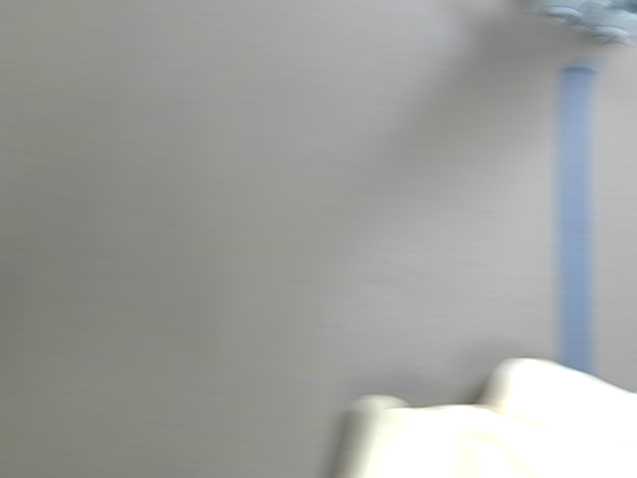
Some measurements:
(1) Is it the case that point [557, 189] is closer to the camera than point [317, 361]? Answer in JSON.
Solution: {"value": false}
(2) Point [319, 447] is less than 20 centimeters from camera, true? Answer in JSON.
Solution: {"value": false}
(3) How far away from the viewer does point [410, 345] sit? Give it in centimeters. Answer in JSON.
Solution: {"value_cm": 31.2}
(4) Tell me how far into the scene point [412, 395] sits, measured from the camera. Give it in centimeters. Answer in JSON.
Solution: {"value_cm": 30.5}
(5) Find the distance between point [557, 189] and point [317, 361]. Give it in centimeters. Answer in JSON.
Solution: {"value_cm": 16.4}
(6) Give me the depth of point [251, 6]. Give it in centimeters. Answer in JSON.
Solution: {"value_cm": 34.5}
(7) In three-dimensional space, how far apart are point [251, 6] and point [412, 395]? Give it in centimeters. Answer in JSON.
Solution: {"value_cm": 19.5}
